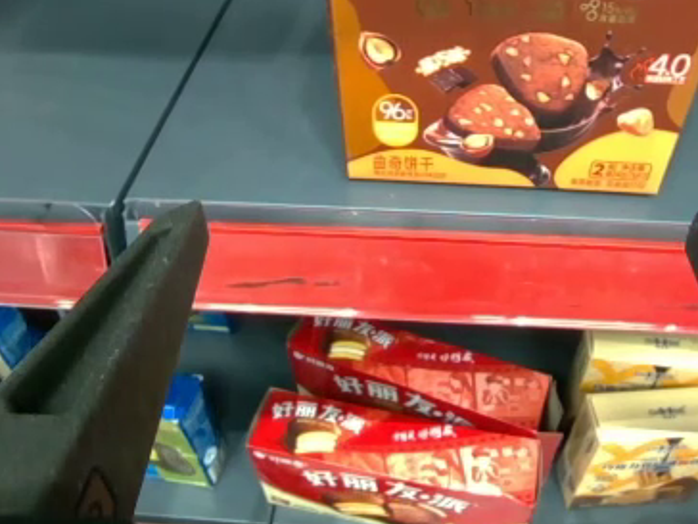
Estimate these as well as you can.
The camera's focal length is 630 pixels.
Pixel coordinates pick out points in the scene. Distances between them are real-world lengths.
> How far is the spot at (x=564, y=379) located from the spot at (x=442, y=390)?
Approx. 13.8 centimeters
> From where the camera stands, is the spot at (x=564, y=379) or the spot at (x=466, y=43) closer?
The spot at (x=466, y=43)
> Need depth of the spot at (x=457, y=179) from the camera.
Approx. 28.2 centimeters
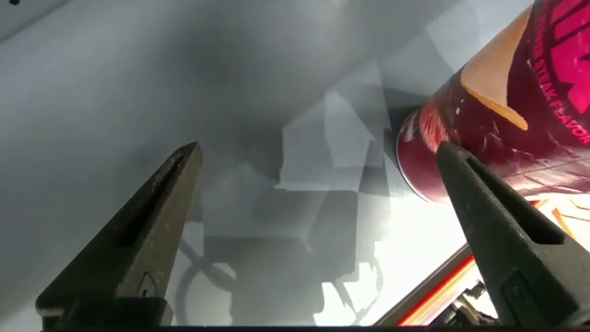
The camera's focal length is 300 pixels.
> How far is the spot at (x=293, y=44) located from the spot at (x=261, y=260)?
Approx. 13.1 centimeters
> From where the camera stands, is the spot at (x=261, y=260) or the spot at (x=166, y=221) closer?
The spot at (x=166, y=221)
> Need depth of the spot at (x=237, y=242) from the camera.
Approx. 16.5 centimeters
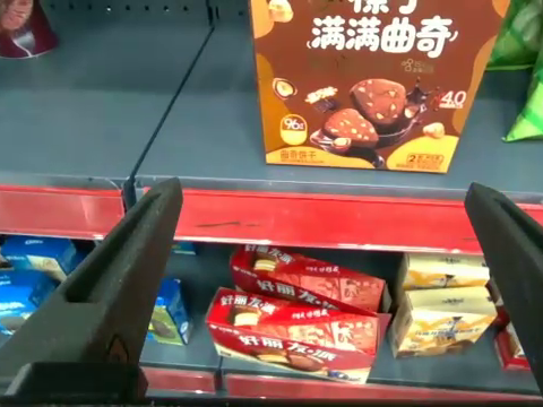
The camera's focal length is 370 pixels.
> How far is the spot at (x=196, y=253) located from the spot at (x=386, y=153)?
Approx. 55.7 centimeters
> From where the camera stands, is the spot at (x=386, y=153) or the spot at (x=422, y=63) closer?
The spot at (x=422, y=63)
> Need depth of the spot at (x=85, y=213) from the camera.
Approx. 29.8 centimeters
